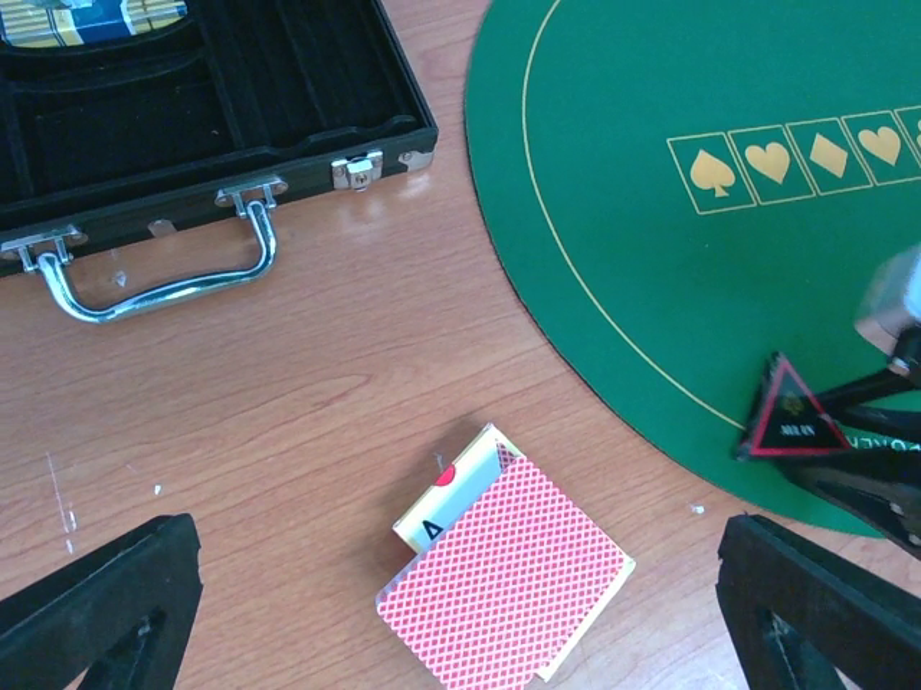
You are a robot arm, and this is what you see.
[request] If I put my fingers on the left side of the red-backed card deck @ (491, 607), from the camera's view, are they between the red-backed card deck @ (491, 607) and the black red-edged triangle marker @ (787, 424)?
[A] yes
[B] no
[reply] [B]
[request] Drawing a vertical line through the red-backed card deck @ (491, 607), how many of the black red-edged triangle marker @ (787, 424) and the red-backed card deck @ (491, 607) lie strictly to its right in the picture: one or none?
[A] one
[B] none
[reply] [A]
